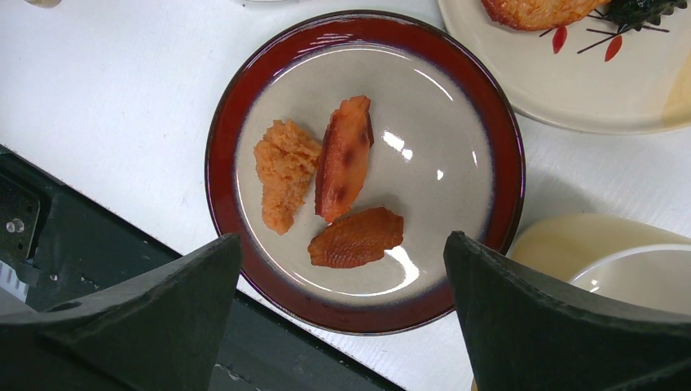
* **the plate at (447, 166) forward offset from fingertips along the tool axis:** 7.3 cm.
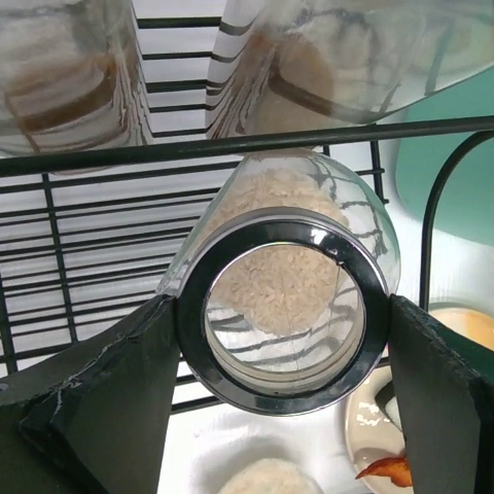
* **the plate at (373, 436) forward offset from fingertips along the tool axis:** 5.6 cm.
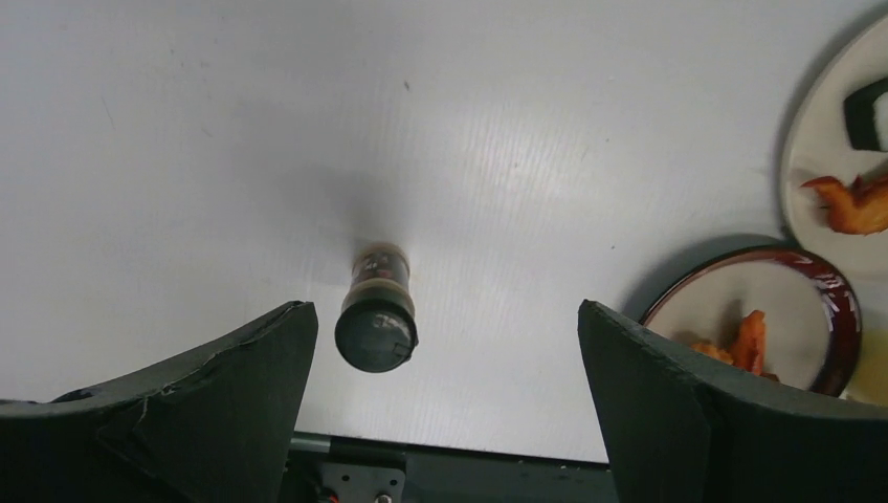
* **the plate at (778, 280) forward offset from fingertips along the tool axis:** 13.0 cm.
